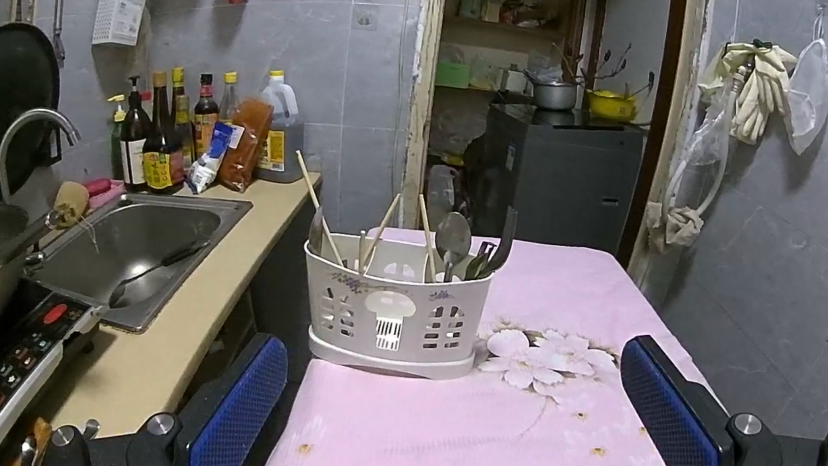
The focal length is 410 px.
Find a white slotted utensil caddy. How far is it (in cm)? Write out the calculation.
Location: (385, 320)
Endpoints: (309, 292), (479, 320)
Apparent size = sqrt((479 - 309)^2 + (320 - 292)^2) = 172 px
Physical size ≈ 17.4 cm
Depth = focal length * physical size / apparent size = 410 * 17.4 / 172 = 41.5 cm
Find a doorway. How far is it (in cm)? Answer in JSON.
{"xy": [558, 31], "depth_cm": 204.5}
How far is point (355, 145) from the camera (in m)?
0.945
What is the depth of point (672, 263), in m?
1.129
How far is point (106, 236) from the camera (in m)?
0.606
